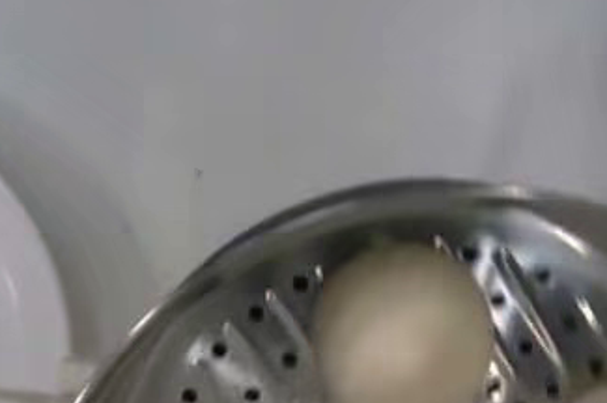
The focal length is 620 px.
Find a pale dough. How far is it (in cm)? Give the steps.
Pixel: (402, 329)
Opposite edges: (314, 338), (490, 338)
Span in pixels = 490 - 314 = 176 px
True span ≈ 6.8 cm
Distance = focal length × true span / span in pixels = 620 × 6.8 / 176 = 24.0 cm
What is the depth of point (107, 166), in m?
0.385
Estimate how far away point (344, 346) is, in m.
0.224
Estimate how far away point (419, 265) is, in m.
0.234
